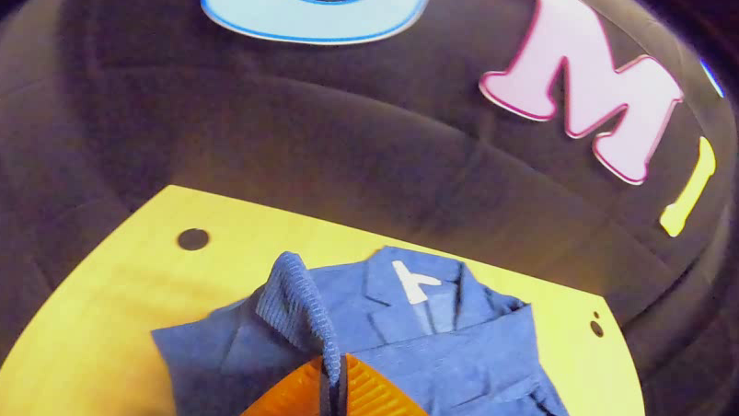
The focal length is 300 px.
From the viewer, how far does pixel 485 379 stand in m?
0.31

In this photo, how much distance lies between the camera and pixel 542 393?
29.2 centimetres

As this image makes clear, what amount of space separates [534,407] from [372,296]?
1.054 feet

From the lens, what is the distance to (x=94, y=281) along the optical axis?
0.864 ft

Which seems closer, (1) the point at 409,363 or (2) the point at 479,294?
(1) the point at 409,363

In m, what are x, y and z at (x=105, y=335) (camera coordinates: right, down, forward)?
(-0.310, 0.156, 0.209)

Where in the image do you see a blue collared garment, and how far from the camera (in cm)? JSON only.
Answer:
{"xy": [470, 368], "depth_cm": 32.6}

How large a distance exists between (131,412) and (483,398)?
42.0cm

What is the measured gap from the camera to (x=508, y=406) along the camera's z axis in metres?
0.28

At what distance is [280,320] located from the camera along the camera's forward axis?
0.513 ft

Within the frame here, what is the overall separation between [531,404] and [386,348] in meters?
0.25

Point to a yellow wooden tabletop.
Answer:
(93, 377)

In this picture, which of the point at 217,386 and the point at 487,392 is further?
the point at 487,392

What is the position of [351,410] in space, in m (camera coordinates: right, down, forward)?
(-0.004, 0.077, 0.077)

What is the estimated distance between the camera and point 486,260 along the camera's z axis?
57.4cm

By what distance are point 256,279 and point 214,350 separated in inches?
5.57

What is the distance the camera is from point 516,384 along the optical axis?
30.2 centimetres

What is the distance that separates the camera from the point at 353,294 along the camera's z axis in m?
0.40
